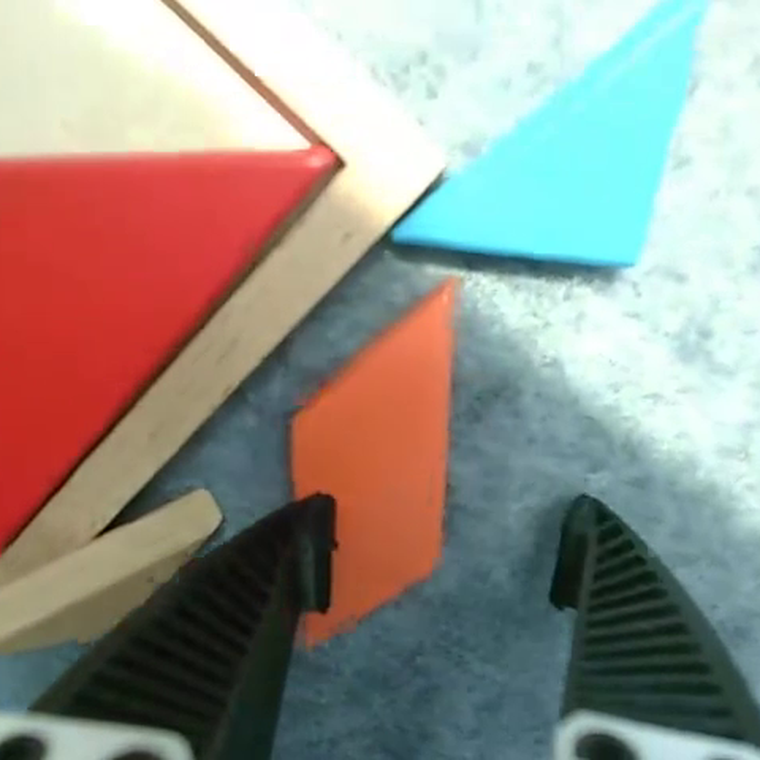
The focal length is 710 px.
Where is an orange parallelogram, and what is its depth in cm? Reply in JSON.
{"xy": [379, 453], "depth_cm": 11.8}
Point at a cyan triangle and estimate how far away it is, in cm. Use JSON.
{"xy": [578, 157], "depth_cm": 9.4}
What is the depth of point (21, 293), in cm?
10.2
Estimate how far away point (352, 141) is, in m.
0.09
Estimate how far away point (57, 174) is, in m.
0.10
